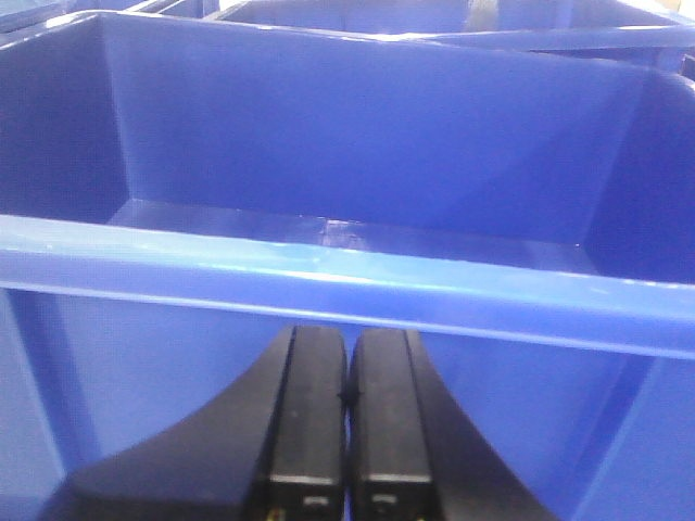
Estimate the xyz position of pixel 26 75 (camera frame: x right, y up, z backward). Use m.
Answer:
(-0.196, 0.102, -0.343)

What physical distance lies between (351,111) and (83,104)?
208 mm

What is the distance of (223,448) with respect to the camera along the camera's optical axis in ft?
0.231

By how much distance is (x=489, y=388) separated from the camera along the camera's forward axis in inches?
7.00

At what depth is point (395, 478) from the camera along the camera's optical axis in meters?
0.072

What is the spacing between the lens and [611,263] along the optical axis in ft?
1.431

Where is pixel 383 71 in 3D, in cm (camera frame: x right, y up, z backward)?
(4.0, 13.5, -43.8)

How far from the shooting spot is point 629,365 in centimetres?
16.9

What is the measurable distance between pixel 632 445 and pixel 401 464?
0.159m

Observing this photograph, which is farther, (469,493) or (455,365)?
(455,365)

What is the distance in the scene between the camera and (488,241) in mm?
496

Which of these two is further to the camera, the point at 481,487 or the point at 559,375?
the point at 559,375

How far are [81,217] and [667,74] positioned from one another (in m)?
0.467

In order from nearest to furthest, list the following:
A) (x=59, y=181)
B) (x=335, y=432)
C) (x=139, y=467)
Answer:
(x=139, y=467) → (x=335, y=432) → (x=59, y=181)

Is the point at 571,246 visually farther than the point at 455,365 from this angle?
Yes

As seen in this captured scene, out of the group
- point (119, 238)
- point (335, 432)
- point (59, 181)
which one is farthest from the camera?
point (59, 181)

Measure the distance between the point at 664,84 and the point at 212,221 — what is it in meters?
0.385

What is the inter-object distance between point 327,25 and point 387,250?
489 mm

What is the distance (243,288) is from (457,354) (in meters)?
0.070

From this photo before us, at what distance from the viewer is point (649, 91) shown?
0.425 metres

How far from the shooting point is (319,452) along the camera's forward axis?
0.261ft

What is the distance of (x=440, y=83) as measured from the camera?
0.445m

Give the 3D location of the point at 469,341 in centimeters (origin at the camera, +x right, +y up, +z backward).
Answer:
(4.0, -3.1, -16.0)
